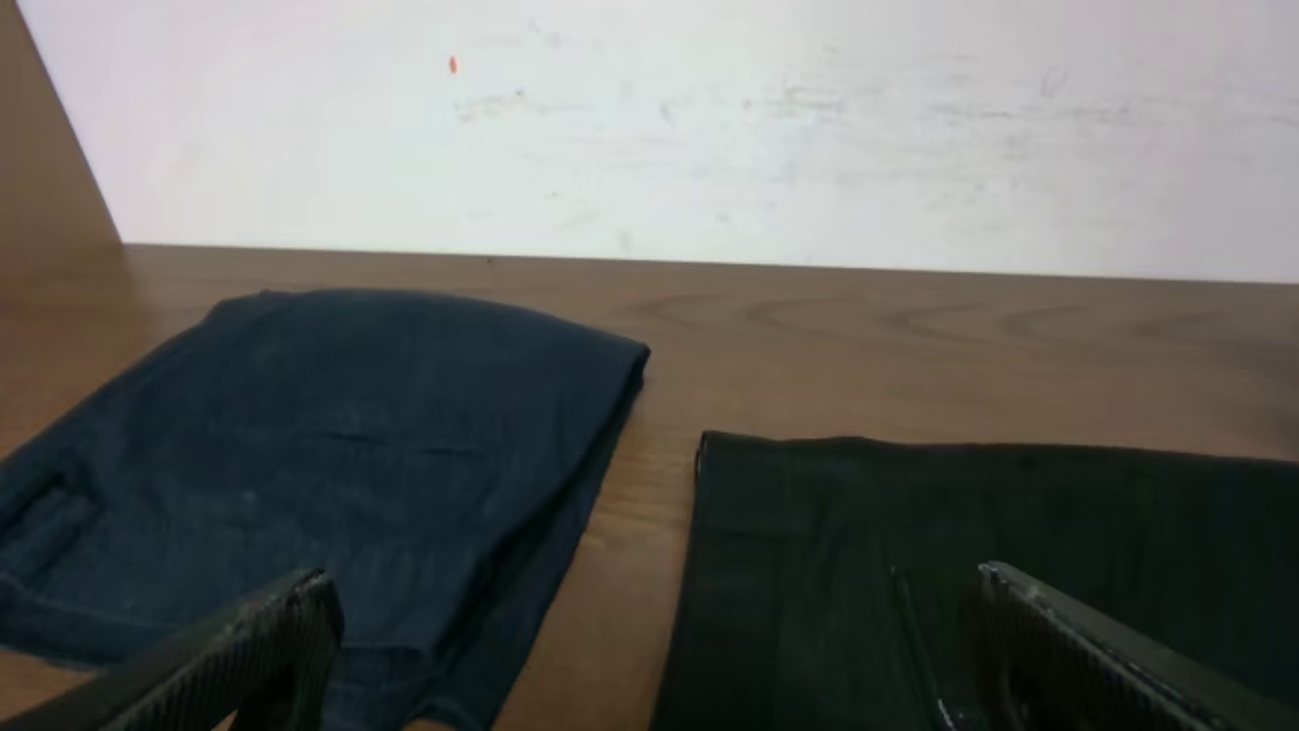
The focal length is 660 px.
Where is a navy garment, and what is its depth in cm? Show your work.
Position in the image: (325, 468)
Endpoints: (52, 424), (573, 557)
Apparent span = √((573 − 52)² + (557 − 424)²) = 538 px
Actual span ≈ 25.0 cm
Depth = focal length × actual span ÷ apparent span = 660 × 25.0 ÷ 538 = 30.7 cm
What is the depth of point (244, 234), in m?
0.613
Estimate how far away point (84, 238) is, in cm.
59.2
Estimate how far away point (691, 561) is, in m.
0.299
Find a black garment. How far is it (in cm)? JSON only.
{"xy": [975, 549], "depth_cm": 30.9}
